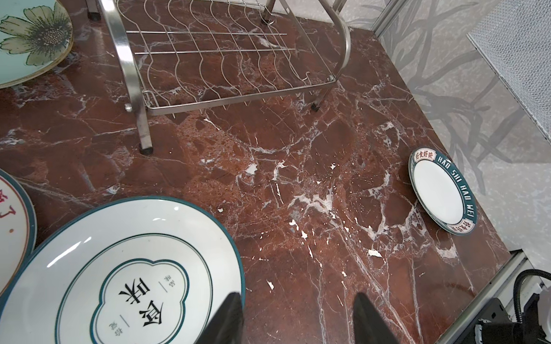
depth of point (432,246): 46 cm
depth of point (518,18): 49 cm
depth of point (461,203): 54 cm
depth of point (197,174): 36 cm
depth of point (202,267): 31 cm
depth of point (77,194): 30 cm
